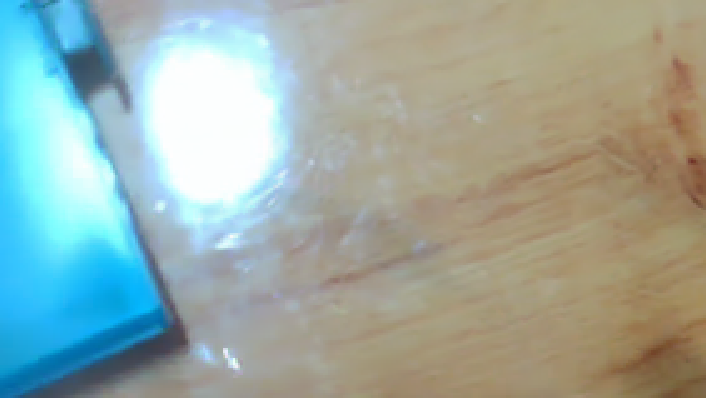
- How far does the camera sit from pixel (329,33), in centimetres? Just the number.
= 39.0
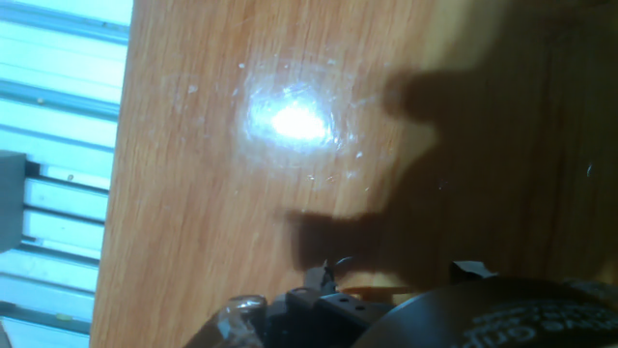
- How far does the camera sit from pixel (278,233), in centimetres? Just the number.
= 26.1
